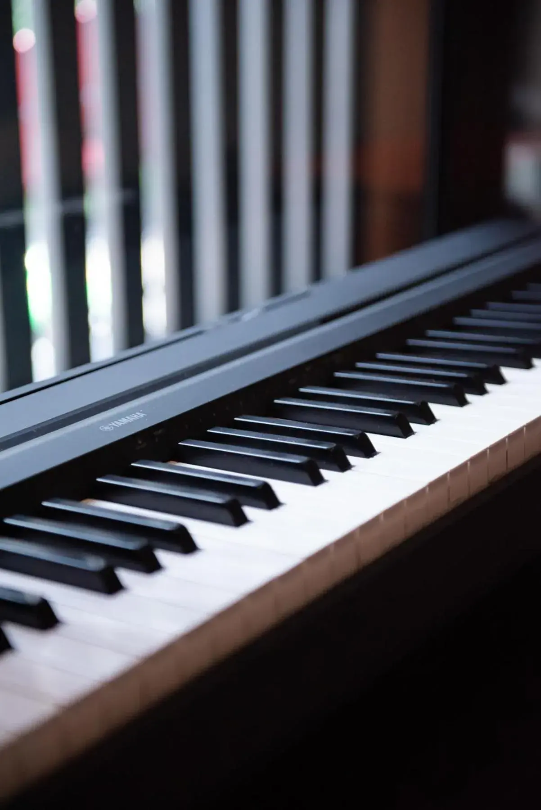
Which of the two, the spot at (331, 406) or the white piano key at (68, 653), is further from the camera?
spot at (331, 406)
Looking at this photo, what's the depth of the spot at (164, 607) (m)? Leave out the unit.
0.702
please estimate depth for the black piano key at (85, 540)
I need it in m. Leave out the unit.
0.750
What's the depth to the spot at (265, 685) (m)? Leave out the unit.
0.751
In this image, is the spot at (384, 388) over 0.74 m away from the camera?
yes
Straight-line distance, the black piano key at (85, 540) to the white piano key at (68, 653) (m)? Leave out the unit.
0.093
